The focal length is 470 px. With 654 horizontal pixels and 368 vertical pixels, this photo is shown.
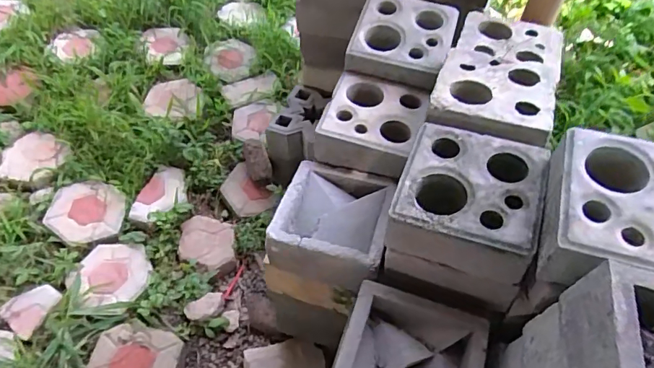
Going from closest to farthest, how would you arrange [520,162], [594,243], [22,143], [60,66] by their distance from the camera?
[594,243] < [520,162] < [22,143] < [60,66]

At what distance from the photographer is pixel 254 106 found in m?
1.569

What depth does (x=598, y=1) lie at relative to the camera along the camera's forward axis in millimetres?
1801

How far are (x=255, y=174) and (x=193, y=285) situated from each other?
36.9cm

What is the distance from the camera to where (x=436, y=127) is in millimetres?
771

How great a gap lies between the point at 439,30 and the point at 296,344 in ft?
2.530

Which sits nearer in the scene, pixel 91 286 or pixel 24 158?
pixel 91 286

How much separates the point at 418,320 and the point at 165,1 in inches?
56.84

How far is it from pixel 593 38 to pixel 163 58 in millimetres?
1618

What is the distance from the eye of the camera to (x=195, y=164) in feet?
4.634

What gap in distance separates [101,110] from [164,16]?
0.540m

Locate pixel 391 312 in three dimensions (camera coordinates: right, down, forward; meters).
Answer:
(0.102, 0.203, 0.745)

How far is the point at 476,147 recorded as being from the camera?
73.4 centimetres

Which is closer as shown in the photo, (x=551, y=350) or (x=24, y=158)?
(x=551, y=350)

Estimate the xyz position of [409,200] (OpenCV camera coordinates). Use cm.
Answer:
(12.0, 2.4, 68.9)

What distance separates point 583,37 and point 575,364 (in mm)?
1681

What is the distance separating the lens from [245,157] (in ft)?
4.592

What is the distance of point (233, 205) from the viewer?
138.9 centimetres

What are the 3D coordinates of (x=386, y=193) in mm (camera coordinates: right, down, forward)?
(110, 17, 875)

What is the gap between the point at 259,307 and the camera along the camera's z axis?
3.769ft

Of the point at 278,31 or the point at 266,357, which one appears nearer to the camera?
the point at 266,357

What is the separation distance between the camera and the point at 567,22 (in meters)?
1.794

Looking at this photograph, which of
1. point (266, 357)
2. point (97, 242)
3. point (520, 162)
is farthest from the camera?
point (97, 242)
